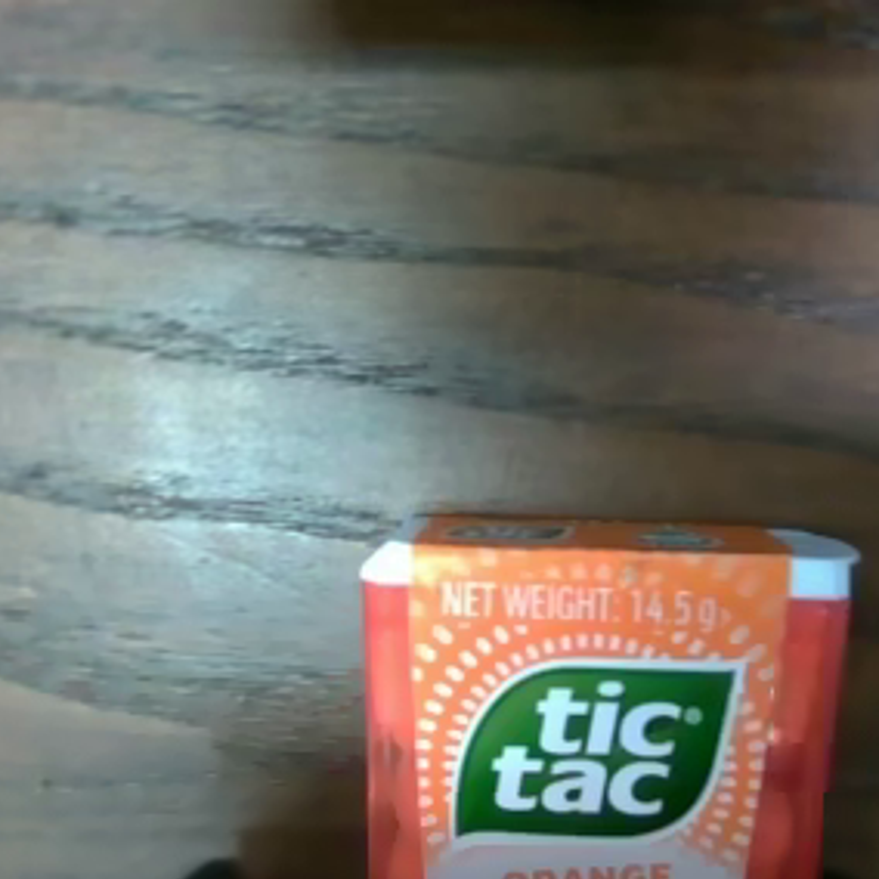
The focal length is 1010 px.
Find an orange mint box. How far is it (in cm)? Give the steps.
Position in the image: (605, 654)
Opposite edges: (369, 815), (821, 815)
Size in the image = 821 - 369 = 452 px
Physical size: about 3.7 cm
Depth = focal length * physical size / size in the image = 1010 * 3.7 / 452 = 8.3 cm
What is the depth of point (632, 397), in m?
0.090
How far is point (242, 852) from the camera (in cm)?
9.8
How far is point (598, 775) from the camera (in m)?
0.081
